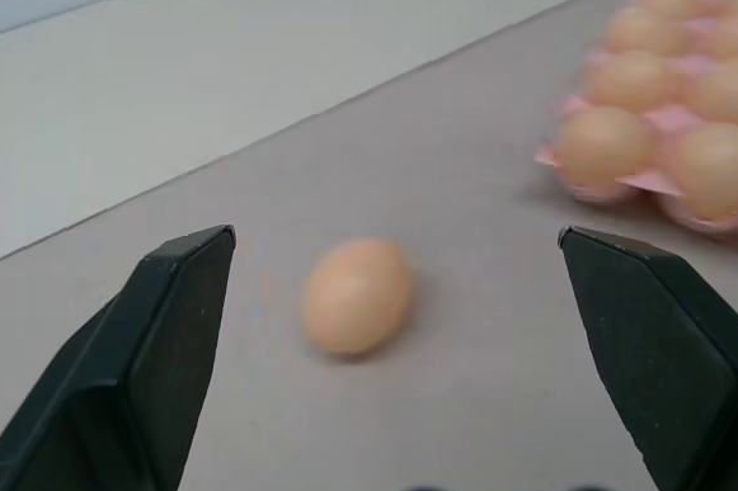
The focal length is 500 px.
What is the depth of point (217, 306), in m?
0.09
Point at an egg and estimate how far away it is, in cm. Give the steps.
Position in the image: (357, 296)
Opposite edges: (360, 237), (360, 355)
Apparent size = 355 − 237 = 118 px
Real size ≈ 4.4 cm
Depth = focal length × real size ÷ apparent size = 500 × 4.4 ÷ 118 = 18.6 cm
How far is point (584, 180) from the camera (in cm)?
21.0
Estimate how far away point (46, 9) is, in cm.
53.2
